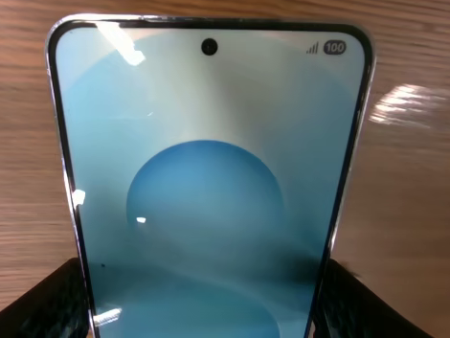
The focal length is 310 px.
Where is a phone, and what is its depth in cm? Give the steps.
Position in the image: (210, 104)
Opposite edges: (64, 176), (347, 176)
Span in pixels = 347 - 64 = 283 px
Physical span: about 7.0 cm
Distance = focal length * physical span / span in pixels = 310 * 7.0 / 283 = 7.7 cm
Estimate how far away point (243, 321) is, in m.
0.092
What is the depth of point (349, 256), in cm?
16.6
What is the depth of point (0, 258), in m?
0.136
